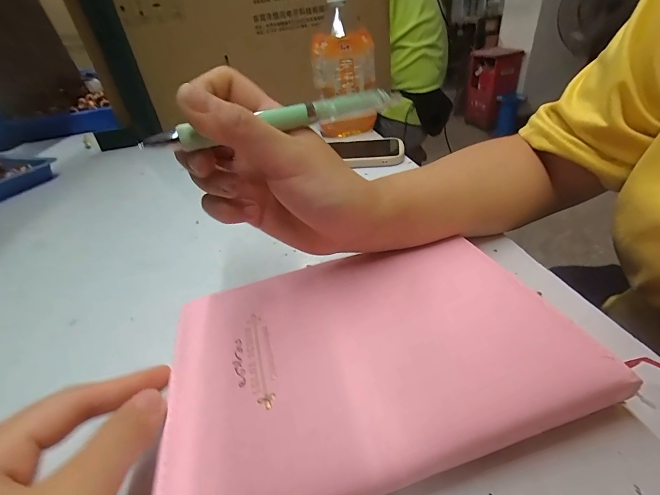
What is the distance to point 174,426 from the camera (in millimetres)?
146

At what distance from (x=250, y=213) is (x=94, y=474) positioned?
0.427 ft

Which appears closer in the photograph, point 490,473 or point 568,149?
point 490,473

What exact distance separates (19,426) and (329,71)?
1.655ft

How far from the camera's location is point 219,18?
50.1 cm

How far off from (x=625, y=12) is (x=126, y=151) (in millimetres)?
1996

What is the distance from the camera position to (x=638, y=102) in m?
0.21

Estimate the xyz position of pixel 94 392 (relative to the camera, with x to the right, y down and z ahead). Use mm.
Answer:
(-106, 65, 146)

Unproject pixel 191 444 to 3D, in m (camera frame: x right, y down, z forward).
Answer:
(-0.059, 0.083, 0.137)

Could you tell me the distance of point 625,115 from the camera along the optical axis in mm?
220

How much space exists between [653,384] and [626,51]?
20.6cm

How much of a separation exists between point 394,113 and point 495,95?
1.61 m

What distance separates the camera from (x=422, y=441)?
0.436ft

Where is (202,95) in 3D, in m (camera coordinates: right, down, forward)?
(-0.057, -0.068, 0.145)

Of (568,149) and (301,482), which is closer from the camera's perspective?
(301,482)

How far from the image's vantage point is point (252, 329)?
18.7cm

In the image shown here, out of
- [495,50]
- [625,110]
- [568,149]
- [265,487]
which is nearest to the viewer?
[265,487]

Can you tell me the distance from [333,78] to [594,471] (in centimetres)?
51.4

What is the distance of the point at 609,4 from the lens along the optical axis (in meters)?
1.42

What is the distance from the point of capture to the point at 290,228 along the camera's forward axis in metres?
0.21

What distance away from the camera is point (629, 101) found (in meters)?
0.22

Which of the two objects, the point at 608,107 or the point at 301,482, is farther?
the point at 608,107

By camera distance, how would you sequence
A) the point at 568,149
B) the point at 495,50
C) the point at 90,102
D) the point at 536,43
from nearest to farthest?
the point at 568,149 → the point at 90,102 → the point at 536,43 → the point at 495,50
